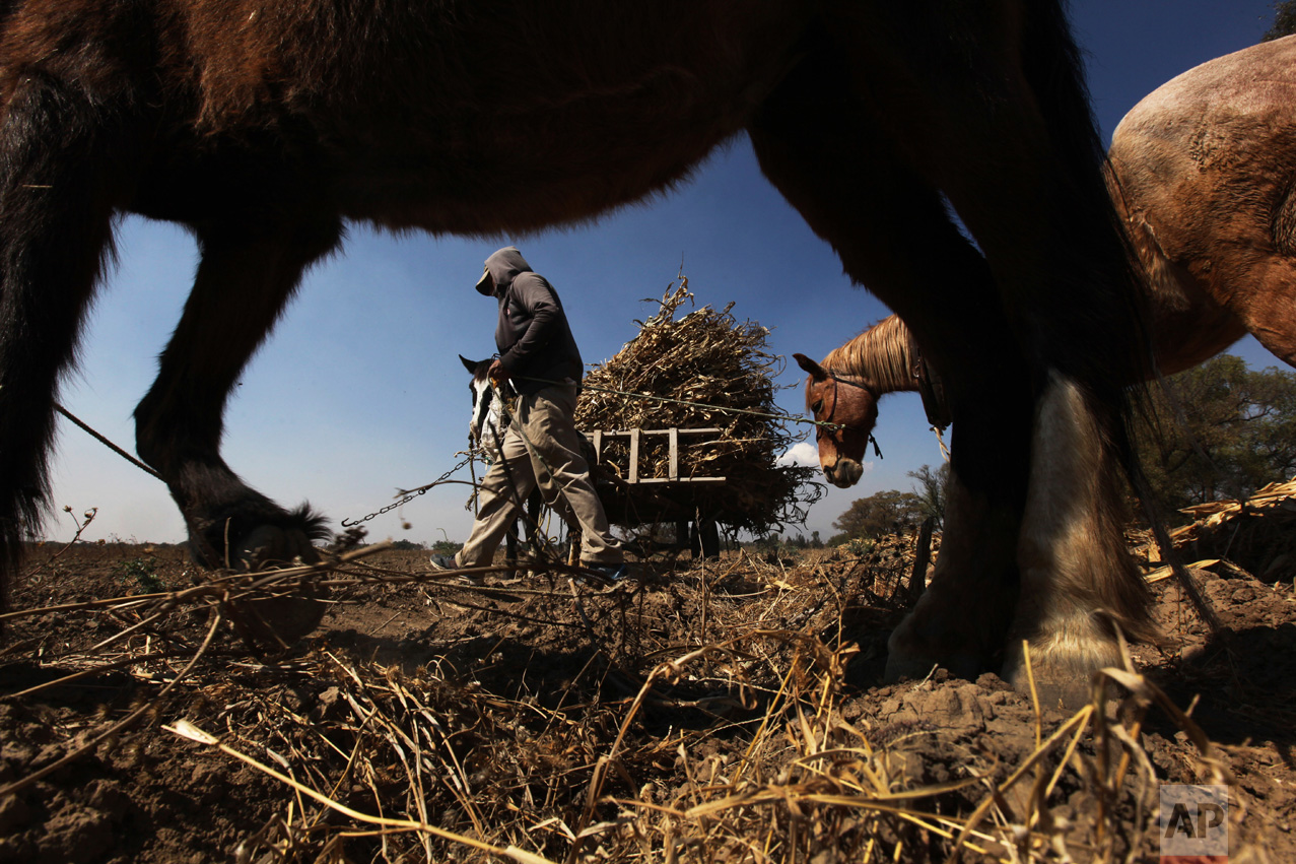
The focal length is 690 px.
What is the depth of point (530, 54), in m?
1.583
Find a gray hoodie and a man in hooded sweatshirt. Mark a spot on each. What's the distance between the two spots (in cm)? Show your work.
Gray hoodie: pixel (532, 325), depth: about 343.0 cm
Man in hooded sweatshirt: pixel (536, 420), depth: about 347.1 cm
Difference across the image: about 47.6 cm
Depth difference = 347.1 - 343.0 = 4.1 cm
Total distance = sqrt(difference across the image^2 + depth difference^2) = sqrt(47.6^2 + 4.1^2) = 47.8 cm
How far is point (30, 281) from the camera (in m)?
1.506
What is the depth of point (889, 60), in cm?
169.5
